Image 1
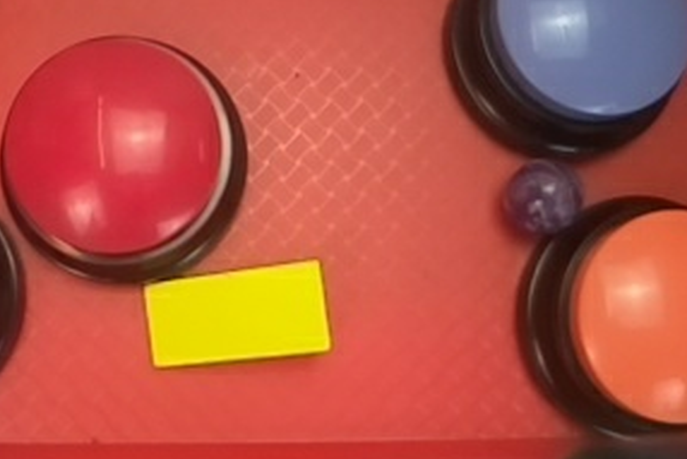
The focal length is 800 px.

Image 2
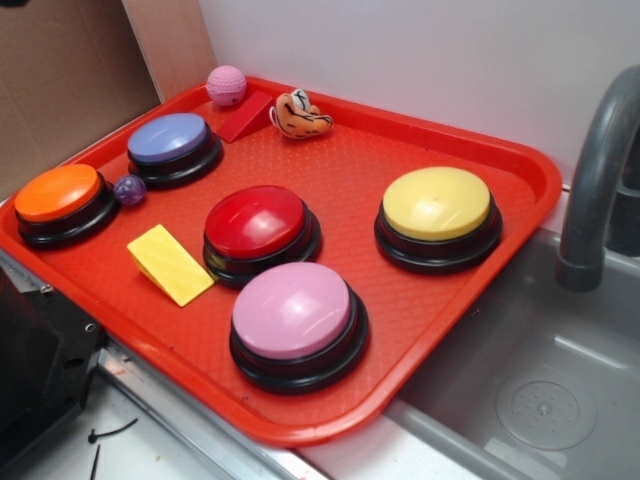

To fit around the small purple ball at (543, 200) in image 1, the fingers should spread 2.7 cm.
